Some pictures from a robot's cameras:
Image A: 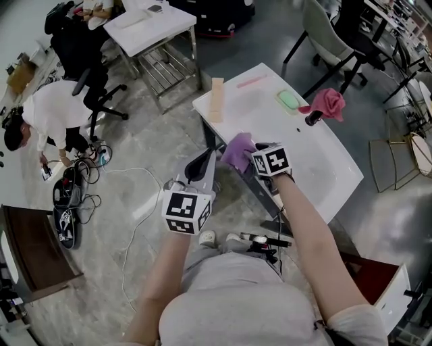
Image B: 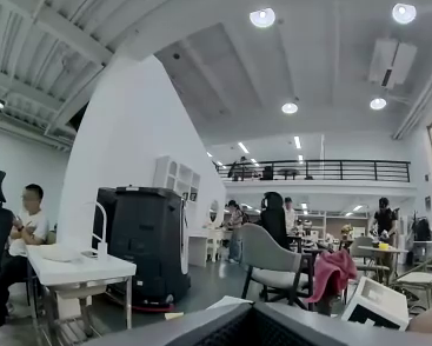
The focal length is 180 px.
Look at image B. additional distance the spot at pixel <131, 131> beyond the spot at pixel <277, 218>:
116cm
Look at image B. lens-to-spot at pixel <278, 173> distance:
679cm
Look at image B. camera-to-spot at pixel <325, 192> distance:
520cm
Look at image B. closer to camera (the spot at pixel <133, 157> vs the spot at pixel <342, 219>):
the spot at pixel <133, 157>
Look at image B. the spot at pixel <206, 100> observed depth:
755cm
